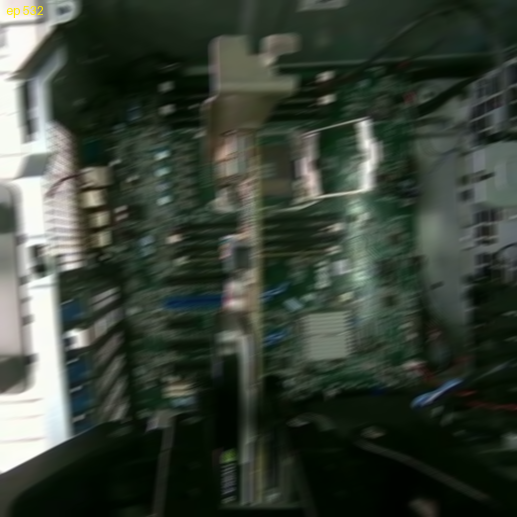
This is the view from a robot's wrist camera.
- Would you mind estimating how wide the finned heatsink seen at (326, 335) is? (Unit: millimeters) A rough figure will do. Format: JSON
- {"answer_mm": 44}
